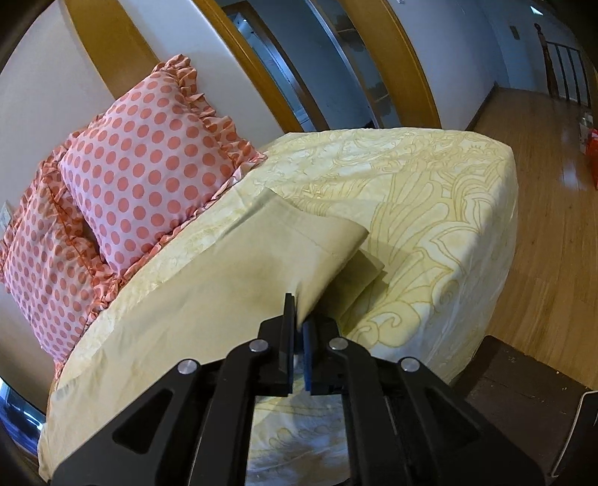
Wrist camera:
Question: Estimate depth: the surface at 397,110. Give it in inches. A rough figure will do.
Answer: 48

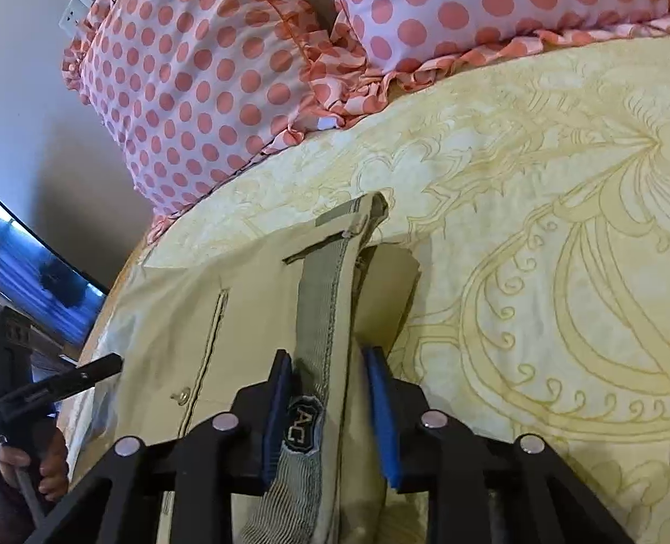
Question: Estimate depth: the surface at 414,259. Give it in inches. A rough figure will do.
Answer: 5

